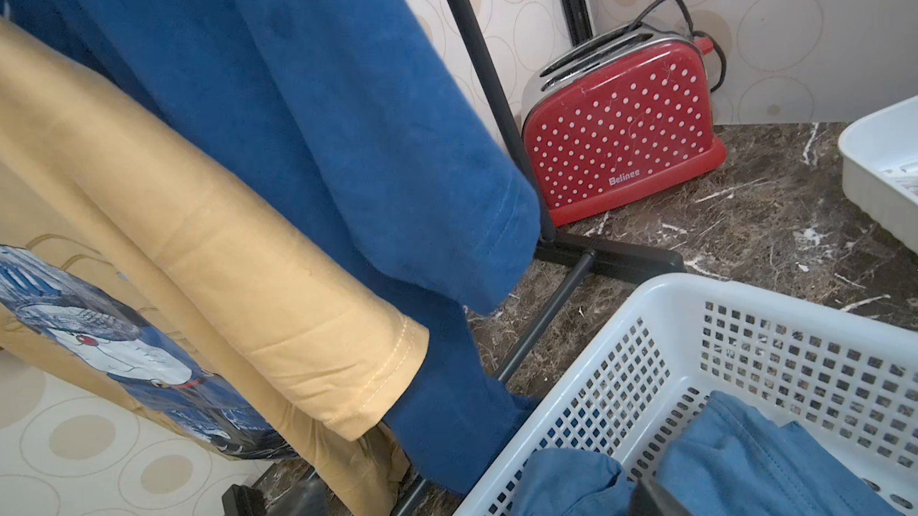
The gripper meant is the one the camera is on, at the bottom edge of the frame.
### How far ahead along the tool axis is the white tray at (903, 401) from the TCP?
0.118 m

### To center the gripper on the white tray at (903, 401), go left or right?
right

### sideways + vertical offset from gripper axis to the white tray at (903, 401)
right by 0.272 m, down by 0.078 m

